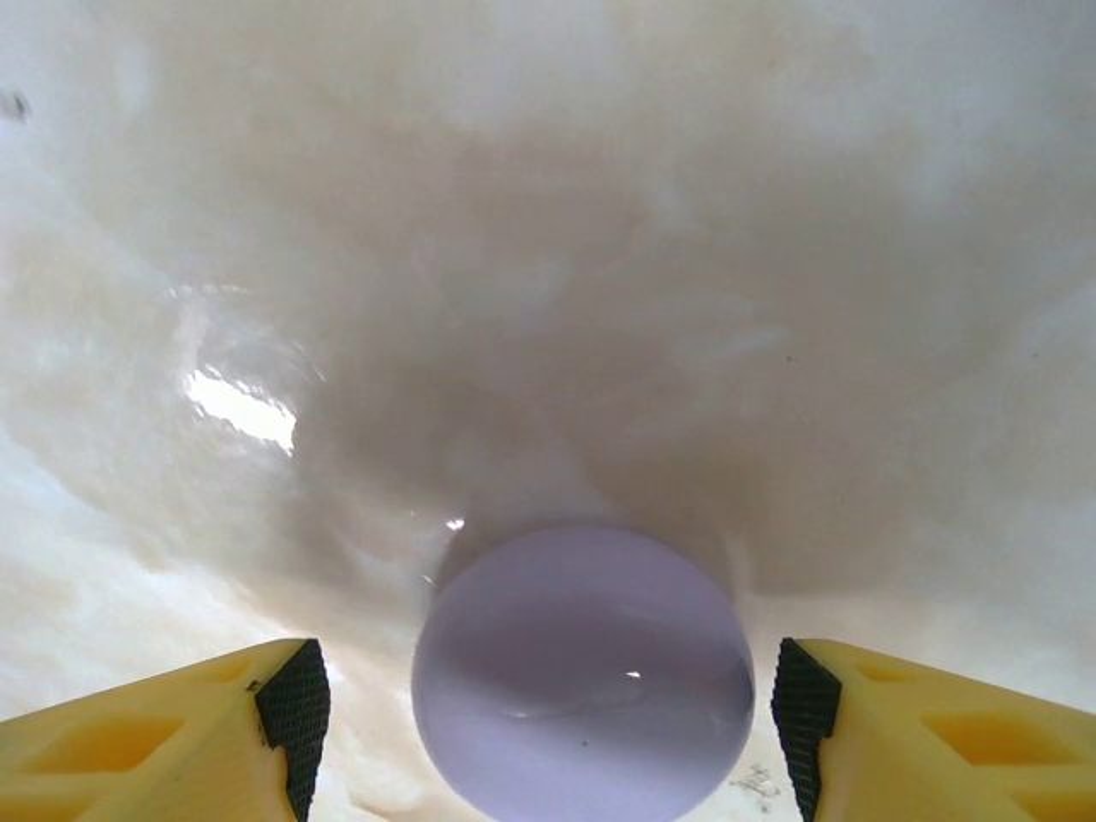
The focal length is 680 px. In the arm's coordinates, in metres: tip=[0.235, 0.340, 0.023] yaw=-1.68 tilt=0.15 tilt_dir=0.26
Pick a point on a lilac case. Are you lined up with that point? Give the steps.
Lilac case: at (584, 677)
Spot straight below the gripper: (552, 672)
Error right in the picture ≈ 0.004 m
Error up in the picture ≈ 0.001 m
Picture right, in the arm's axes = (cos(yaw), sin(yaw)) = (cos(-1.68), sin(-1.68)) = (-0.109, -0.994)
Picture up, in the arm's axes = (-sin(yaw), cos(yaw)) = (0.994, -0.109)
Move = error right × picture right + error up × picture up = 0.004 × (-0.109, -0.994) + 0.001 × (0.994, -0.109) = (0.001, -0.004) m
Goal = tip + move = (0.235, 0.340) + (0.001, -0.004) = (0.236, 0.336) m
Length of the move = √(0.001² + (-0.004)²) = 0.004 m
Lined up (within 0.02 m)? 0.004 < 0.02, so yes
